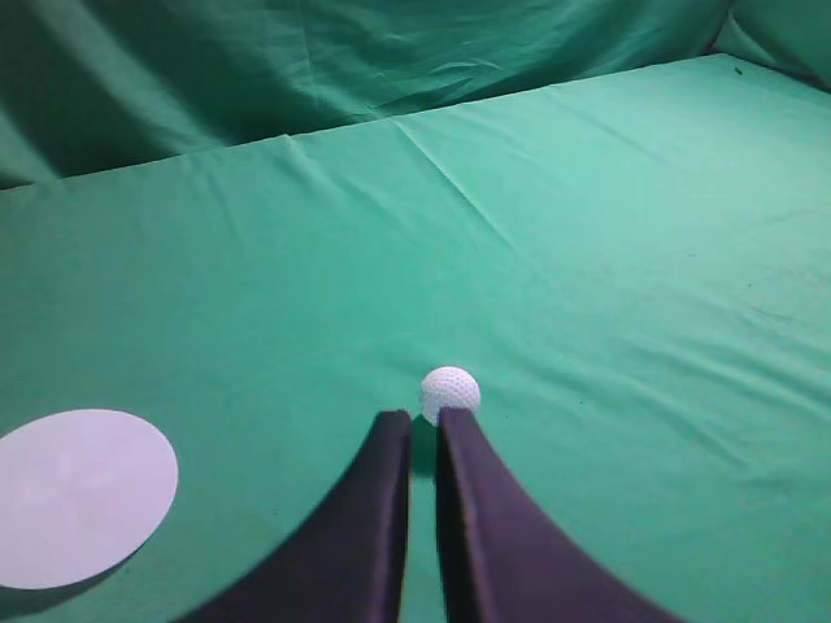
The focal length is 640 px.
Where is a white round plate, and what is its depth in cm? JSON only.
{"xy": [87, 474], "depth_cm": 37.6}
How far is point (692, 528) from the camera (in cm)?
36.0
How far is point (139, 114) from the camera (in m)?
0.673
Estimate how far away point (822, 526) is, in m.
0.362
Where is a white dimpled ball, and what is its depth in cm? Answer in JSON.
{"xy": [448, 386], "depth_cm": 38.4}
